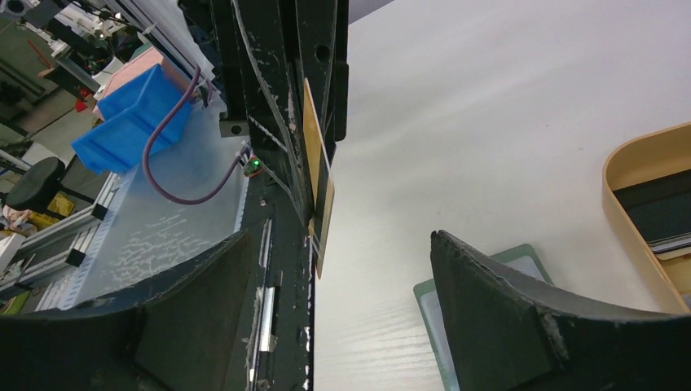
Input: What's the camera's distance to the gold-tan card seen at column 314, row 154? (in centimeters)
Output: 16.0
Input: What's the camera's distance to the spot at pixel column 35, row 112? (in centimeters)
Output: 406.1
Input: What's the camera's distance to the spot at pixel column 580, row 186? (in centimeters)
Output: 29.8
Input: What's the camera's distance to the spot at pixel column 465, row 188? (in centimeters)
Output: 35.2
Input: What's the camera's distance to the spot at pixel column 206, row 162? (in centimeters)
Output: 64.3
